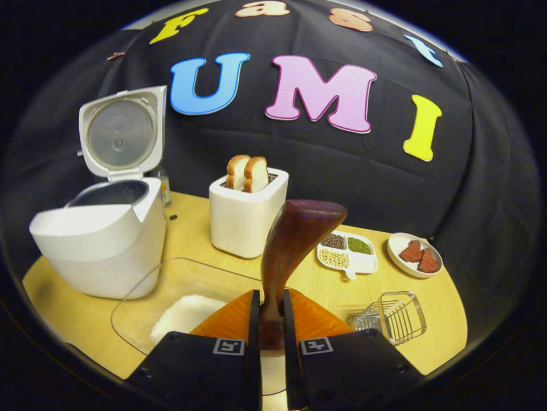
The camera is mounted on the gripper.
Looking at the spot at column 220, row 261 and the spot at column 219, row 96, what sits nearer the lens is the spot at column 220, row 261.
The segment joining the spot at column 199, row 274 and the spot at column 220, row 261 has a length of 6.0 cm.
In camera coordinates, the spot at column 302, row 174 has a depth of 62.9 cm.
